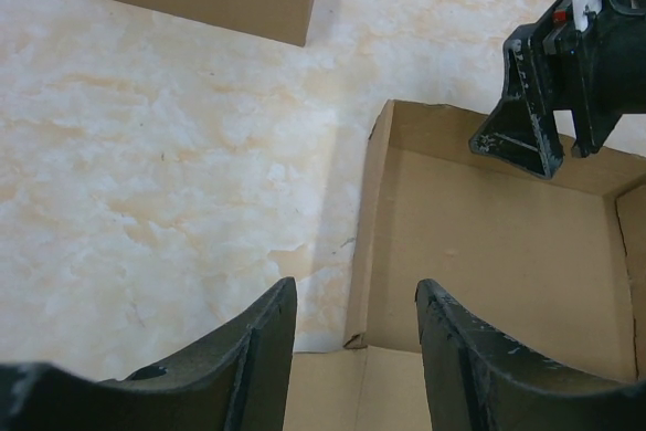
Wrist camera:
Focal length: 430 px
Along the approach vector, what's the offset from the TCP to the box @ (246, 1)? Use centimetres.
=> 30.9 cm.
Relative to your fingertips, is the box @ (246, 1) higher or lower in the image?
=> Higher.
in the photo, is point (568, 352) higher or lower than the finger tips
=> Lower.
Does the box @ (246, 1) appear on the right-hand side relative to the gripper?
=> No.
